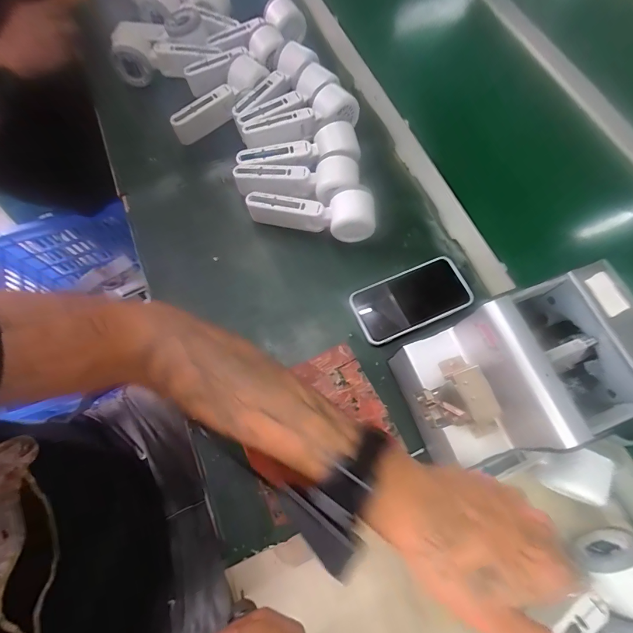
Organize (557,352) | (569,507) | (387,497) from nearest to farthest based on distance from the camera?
(387,497) → (557,352) → (569,507)

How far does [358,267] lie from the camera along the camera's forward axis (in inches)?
17.50

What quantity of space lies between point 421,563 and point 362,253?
33.8cm

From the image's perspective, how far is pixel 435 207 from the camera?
48.1 centimetres

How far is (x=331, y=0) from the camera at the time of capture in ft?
2.815

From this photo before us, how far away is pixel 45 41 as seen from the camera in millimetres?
518

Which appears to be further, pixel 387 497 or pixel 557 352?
pixel 557 352

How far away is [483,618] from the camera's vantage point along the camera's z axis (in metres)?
0.209

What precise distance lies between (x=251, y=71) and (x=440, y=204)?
33.9 cm

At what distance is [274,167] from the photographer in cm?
46.4

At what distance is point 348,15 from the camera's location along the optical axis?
938 mm

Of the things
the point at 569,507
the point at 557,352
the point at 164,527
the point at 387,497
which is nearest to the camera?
the point at 387,497

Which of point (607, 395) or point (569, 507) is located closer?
point (607, 395)

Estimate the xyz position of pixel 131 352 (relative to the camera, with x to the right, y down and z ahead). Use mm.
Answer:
(-136, 27, 248)

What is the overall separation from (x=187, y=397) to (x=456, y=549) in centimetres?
20.9

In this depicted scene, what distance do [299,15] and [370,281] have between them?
0.481 metres

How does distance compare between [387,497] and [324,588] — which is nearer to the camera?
[387,497]

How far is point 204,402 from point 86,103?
23.72 inches

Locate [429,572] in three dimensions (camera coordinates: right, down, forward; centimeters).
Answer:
(7.1, 16.0, 21.1)

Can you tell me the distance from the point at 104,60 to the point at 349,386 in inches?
24.01

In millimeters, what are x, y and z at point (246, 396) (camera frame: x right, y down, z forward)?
(-52, 59, 250)

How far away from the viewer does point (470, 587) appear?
0.679 feet

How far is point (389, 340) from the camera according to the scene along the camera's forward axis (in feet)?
1.377
